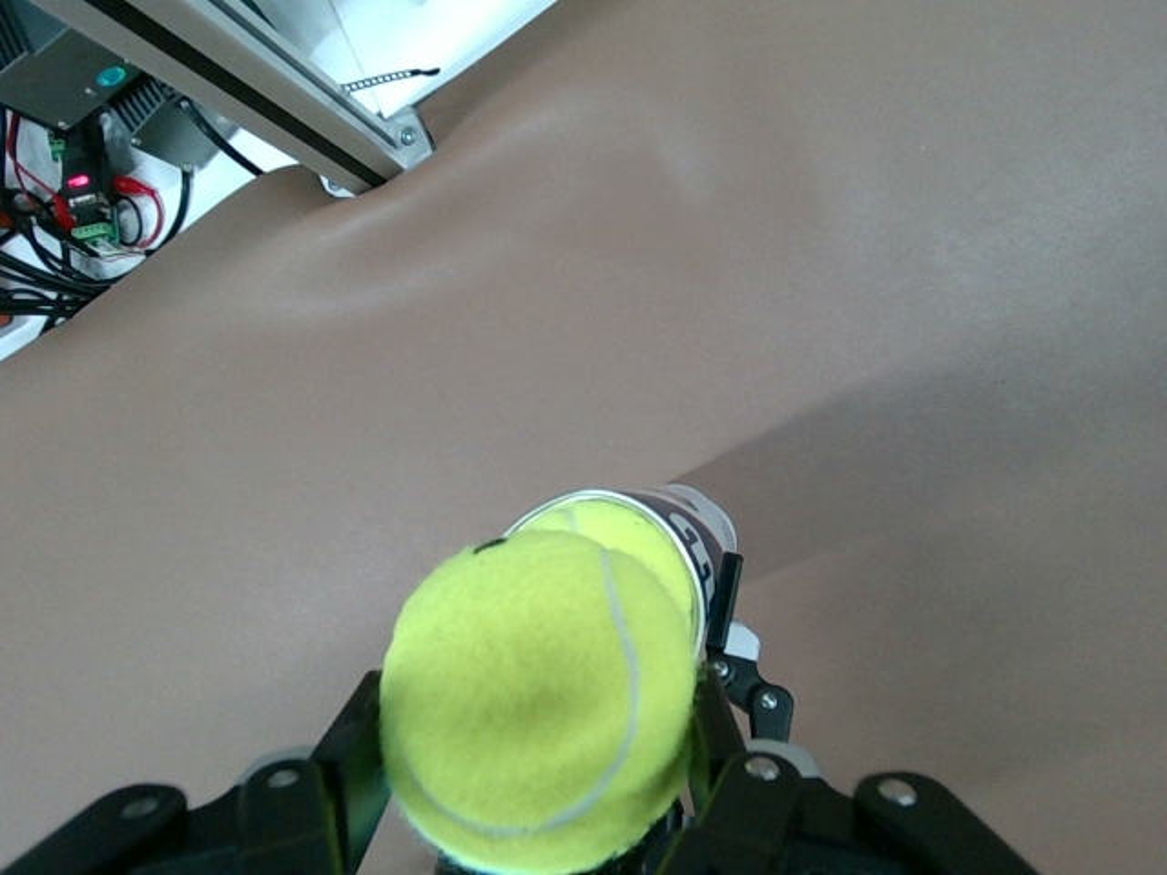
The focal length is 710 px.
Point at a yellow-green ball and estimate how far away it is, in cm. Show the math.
Location: (540, 675)
Endpoints: (382, 703), (690, 703)
Span in the image = 690 - 382 = 308 px
Actual span ≈ 5.8 cm
Distance from the camera = focal length × actual span / span in the image = 710 × 5.8 / 308 = 13.4 cm
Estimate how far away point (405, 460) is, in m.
0.467
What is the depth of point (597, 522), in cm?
22.6
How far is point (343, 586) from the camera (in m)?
0.479
